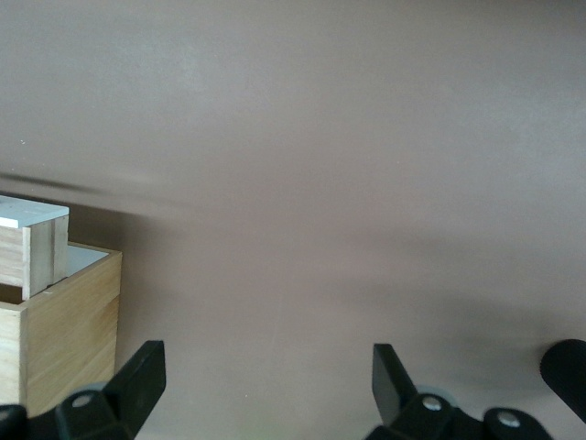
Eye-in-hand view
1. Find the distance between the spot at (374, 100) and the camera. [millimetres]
about 498 mm
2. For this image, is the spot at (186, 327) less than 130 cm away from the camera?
yes
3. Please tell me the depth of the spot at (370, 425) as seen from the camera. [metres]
about 0.619 m
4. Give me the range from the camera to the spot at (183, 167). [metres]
about 0.533 m
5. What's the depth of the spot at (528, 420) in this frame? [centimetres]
about 9.5 cm
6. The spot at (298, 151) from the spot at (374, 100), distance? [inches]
about 5.0 in
